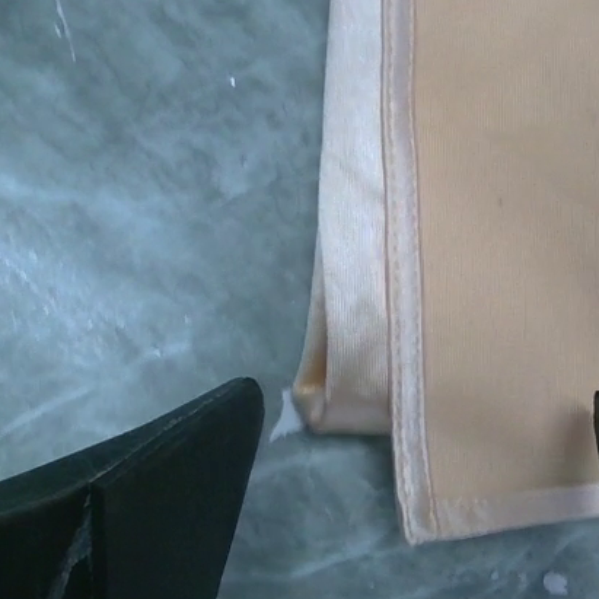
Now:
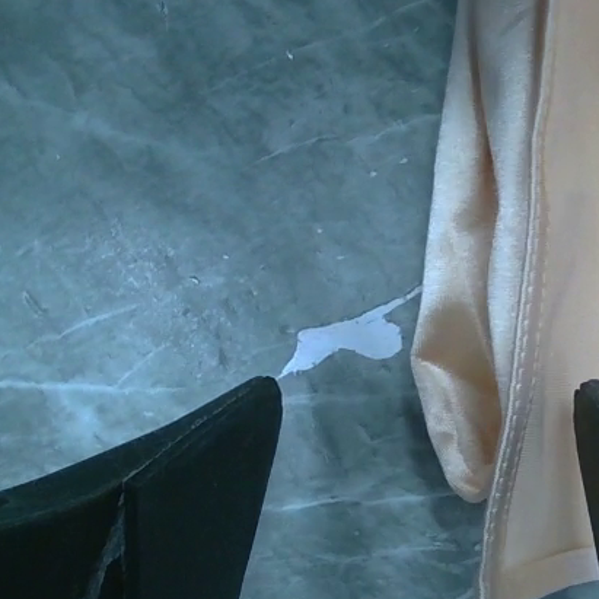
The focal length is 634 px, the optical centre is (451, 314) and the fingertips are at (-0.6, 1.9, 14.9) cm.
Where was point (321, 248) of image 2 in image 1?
[295, 296]
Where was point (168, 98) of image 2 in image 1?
[89, 142]
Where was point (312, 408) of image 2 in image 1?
[309, 470]
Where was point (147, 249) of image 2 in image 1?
[92, 324]
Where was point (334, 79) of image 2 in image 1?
[287, 104]
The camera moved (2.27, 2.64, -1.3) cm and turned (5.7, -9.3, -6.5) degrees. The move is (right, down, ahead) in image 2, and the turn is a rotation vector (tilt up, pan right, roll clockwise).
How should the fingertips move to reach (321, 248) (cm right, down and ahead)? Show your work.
Same point in image 1: (295, 296)
Lens distortion: small
Corrected for the turn = (295, 296) rotated by (-5.7, 9.3, 6.5) degrees = (400, 347)
Disparity in y = 347 - 248 = 99 px
Pixels from centre = 347 - 314 = 33 px
Depth = (focal length * move down - pixels from centre * move ahead) / disparity = (634 * 2.64 - 33 * (-1.3)) / 99 = (1673.76 - (-42.9)) / 99 = 1716.66 / 99 = 17.3 cm
Right of the camera = (x - centre x) * depth / focal length = (321 - 451) * 17.3 / 634 = -3.5 cm
Down from the camera = (y - centre y) * depth / focal length = (248 - 314) * 17.3 / 634 = -1.8 cm
Offset = (right, down, depth) - fingertips = (-3.5, -1.8, 17.3) - (-0.6, 1.9, 14.9) = (-2.9, -3.7, 2.4) cm
Would the fingertips close on that exact spot? no
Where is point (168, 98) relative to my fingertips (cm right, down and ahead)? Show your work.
Same point in image 1: (89, 142)
Lens distortion: small
Corrected for the turn = (89, 142) rotated by (-5.7, 9.3, 6.5) degrees = (237, 187)
Disparity in y = 187 - 98 = 89 px
Pixels from centre = 187 - 314 = -127 px
Depth = (focal length * move down - pixels from centre * move ahead) / disparity = (634 * 2.64 - (-127) * (-1.3)) / 89 = (1673.76 - 165.1) / 89 = 1508.66 / 89 = 17.0 cm
Right of the camera = (x - centre x) * depth / focal length = (168 - 451) * 17.0 / 634 = -7.6 cm
Down from the camera = (y - centre y) * depth / focal length = (98 - 314) * 17.0 / 634 = -5.8 cm
Offset = (right, down, depth) - fingertips = (-7.6, -5.8, 17.0) - (-0.6, 1.9, 14.9) = (-7.0, -7.7, 2.1) cm
Would the fingertips close on that exact spot? no
